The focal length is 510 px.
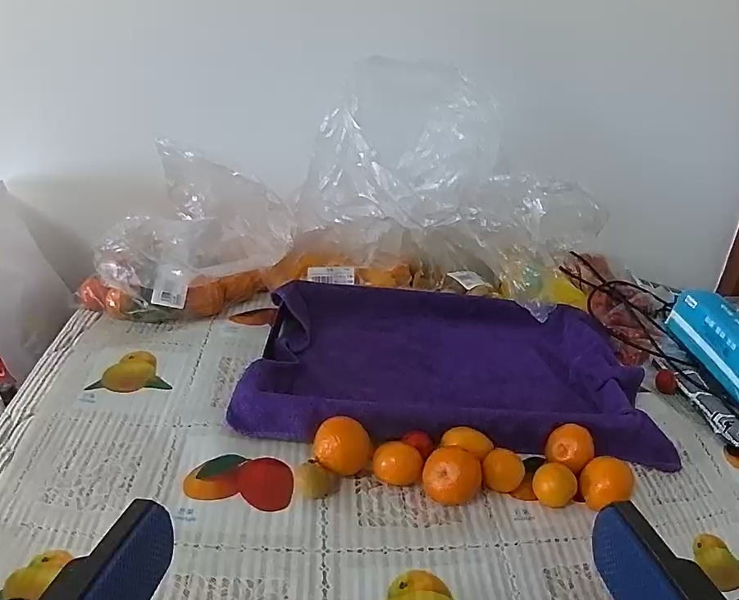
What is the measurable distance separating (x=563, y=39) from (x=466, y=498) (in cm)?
54.6

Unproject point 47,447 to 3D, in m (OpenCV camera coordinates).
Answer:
(-0.272, 0.114, 0.347)

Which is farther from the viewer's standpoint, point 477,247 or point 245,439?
point 477,247

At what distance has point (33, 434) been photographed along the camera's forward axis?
1.172 feet

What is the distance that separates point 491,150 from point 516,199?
0.078 metres

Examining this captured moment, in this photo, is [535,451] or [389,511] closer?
[389,511]

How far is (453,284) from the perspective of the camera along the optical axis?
584 millimetres

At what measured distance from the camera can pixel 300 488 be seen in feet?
1.098

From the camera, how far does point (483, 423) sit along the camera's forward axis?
0.382 m

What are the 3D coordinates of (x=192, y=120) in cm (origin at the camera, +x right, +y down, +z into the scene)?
(-22.1, -23.0, 58.0)

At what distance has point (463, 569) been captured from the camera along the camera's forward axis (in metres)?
0.290

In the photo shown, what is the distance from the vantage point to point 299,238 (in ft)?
1.556

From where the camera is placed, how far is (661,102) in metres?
0.578

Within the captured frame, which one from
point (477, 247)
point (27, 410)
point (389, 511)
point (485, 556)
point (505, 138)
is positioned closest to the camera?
point (485, 556)

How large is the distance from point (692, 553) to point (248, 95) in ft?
2.153

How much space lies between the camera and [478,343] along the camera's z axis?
533 mm

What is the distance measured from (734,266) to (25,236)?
1.056 meters

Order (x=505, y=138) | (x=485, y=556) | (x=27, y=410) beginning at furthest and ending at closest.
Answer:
(x=505, y=138) → (x=27, y=410) → (x=485, y=556)

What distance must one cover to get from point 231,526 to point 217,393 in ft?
0.484

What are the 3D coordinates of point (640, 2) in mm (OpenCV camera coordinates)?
(344, -405, 507)

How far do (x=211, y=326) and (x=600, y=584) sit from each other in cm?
44.3

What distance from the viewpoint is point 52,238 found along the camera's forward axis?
2.095 ft

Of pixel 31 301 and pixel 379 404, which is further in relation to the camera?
pixel 31 301
